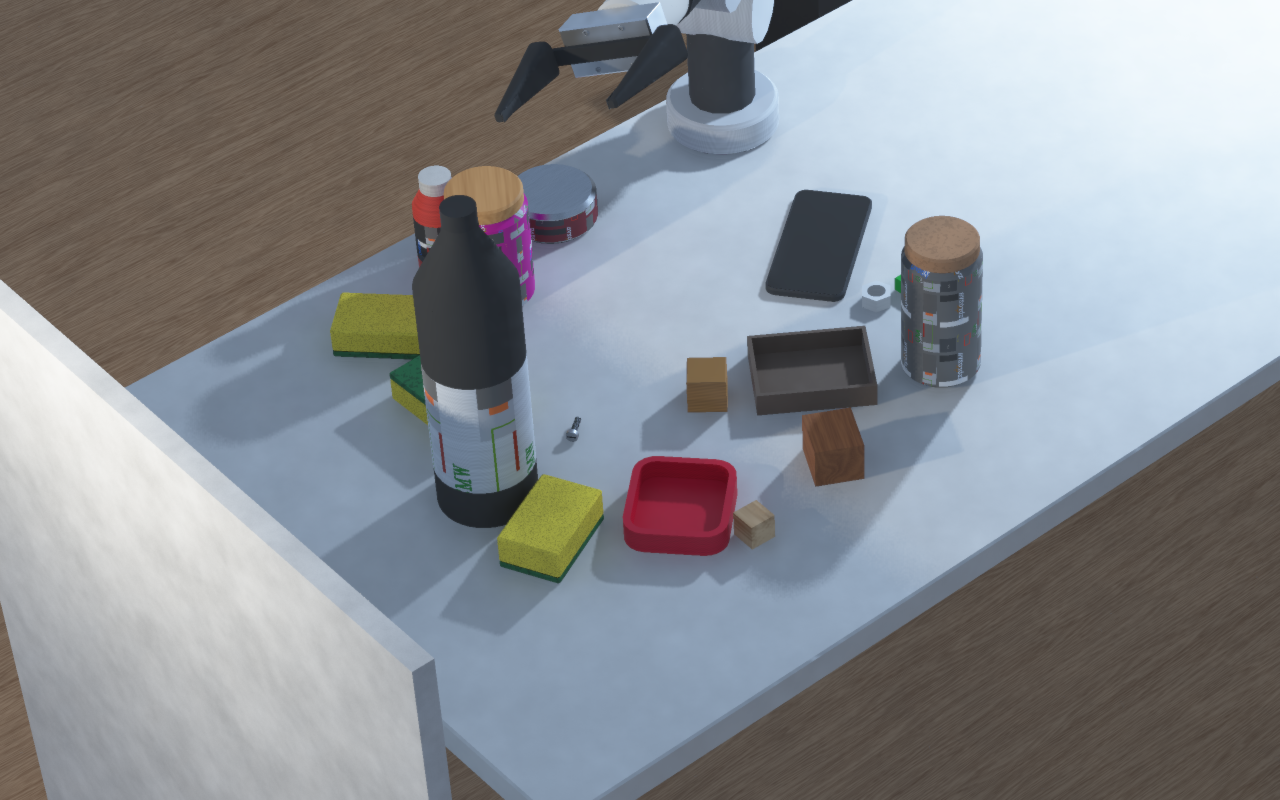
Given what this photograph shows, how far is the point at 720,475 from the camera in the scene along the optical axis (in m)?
2.924

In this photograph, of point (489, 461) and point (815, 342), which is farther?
point (815, 342)

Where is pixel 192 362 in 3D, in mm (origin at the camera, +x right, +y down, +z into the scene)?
(-404, -34, 3088)

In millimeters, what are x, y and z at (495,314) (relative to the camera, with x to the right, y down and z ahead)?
(-117, -69, 2759)

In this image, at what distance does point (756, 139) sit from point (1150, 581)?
953 millimetres

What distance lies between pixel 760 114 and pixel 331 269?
4.315 feet

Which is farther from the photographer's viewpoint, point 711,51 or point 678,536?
point 711,51

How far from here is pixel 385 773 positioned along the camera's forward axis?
2.547 meters

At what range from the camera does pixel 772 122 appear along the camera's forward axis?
3288 mm

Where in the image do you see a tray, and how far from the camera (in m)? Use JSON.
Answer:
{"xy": [812, 370], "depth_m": 3.033}

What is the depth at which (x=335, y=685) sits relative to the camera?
8.351 feet

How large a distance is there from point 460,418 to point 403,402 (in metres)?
0.206

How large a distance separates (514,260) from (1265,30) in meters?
0.835

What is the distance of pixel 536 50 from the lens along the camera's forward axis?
287.7 cm

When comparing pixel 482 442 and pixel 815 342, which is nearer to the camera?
pixel 482 442

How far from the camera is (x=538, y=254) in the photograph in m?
3.181

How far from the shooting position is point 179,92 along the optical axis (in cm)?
479.3

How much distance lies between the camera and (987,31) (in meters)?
3.417
